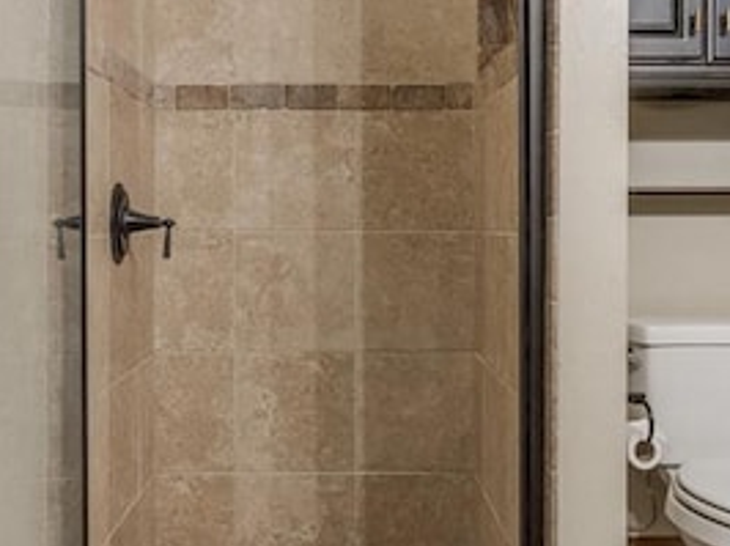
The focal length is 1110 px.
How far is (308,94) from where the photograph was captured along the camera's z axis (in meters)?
2.87

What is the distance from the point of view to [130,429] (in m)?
2.54

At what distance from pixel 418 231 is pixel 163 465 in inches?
34.6

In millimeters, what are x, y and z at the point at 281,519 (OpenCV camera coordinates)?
(-208, 631, 2934)

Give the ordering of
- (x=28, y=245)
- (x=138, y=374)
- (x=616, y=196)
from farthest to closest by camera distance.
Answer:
(x=138, y=374), (x=616, y=196), (x=28, y=245)

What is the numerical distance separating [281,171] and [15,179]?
143 centimetres

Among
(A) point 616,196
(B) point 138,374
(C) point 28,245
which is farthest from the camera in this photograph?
(B) point 138,374

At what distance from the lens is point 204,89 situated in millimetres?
2866

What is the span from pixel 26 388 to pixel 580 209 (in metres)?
0.91

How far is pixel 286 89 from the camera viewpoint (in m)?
2.87

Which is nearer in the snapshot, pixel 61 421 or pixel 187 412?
pixel 61 421

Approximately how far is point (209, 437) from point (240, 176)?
2.21ft

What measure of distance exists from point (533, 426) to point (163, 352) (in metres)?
1.24

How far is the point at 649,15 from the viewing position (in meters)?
2.57

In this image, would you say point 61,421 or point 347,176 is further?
point 347,176

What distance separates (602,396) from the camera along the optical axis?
1881mm

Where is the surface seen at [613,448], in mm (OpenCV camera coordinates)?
(426, 299, 1888)

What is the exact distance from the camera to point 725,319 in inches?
113

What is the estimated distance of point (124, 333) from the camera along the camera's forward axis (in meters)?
2.42

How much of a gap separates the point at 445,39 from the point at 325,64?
1.04ft

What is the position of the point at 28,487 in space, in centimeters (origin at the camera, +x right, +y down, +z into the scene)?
(-46, 29, 160)

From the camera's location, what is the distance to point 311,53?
286 centimetres
